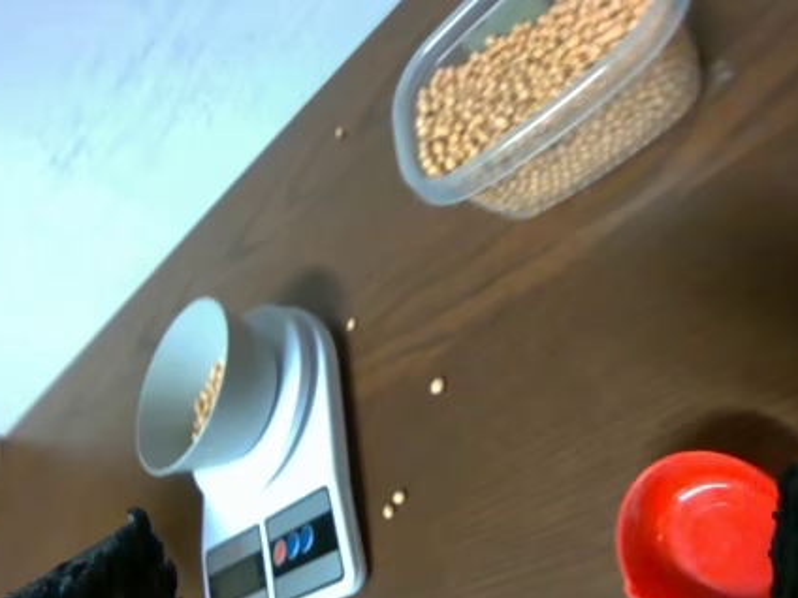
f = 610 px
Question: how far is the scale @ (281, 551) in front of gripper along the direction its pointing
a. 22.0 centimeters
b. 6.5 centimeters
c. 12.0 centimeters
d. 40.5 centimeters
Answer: a. 22.0 centimeters

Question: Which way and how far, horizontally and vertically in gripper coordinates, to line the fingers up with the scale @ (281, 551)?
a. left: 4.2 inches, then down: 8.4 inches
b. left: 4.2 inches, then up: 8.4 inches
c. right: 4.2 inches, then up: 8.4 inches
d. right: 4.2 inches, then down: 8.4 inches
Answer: a. left: 4.2 inches, then down: 8.4 inches

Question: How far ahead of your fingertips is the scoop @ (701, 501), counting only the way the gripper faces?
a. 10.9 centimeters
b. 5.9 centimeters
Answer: a. 10.9 centimeters

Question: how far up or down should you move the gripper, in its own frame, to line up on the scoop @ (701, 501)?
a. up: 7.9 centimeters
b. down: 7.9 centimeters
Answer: b. down: 7.9 centimeters

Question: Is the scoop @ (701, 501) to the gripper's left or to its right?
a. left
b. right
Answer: b. right

